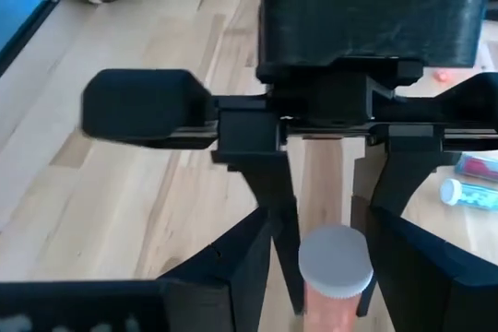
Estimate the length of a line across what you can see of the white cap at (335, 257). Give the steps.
True size: about 2.5 cm
Endpoints: (335, 225), (335, 297)
Size in the image = 297 - 225 = 72 px
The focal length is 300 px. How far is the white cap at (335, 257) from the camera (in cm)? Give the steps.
Depth = focal length * true size / size in the image = 300 * 2.5 / 72 = 10.4 cm
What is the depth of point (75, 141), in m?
0.313
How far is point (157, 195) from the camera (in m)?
0.295
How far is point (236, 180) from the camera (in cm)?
31.2
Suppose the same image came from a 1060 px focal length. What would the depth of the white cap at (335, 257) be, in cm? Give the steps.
Depth = focal length * true size / size in the image = 1060 * 2.5 / 72 = 36.8 cm
